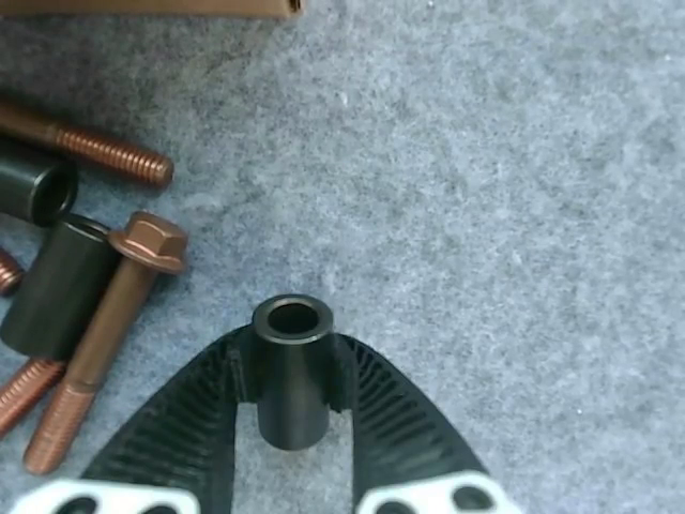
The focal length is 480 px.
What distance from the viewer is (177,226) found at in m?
0.124

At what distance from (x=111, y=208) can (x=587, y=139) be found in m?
0.127

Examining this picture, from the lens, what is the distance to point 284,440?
0.371 feet

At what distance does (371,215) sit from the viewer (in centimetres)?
13.2

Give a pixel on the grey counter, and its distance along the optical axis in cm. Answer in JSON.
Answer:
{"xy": [514, 214], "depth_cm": 13.0}

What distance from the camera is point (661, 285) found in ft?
0.419

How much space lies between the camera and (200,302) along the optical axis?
0.439 ft

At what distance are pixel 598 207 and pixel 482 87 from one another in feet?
0.144

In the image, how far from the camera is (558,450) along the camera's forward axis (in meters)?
0.131

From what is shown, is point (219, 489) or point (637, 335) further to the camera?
point (637, 335)

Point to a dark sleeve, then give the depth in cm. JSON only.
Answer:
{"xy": [292, 376], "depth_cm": 10.4}

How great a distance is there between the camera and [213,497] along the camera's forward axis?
0.079 metres

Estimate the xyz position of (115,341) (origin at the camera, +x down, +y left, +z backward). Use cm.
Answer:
(2.1, 6.0, -12.3)

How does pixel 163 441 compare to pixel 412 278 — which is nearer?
pixel 163 441

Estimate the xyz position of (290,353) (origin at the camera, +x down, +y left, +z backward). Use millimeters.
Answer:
(20, 13, -102)

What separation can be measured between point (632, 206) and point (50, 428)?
16.1cm

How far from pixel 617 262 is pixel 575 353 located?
2.7cm

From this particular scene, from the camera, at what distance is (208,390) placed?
9.8 cm
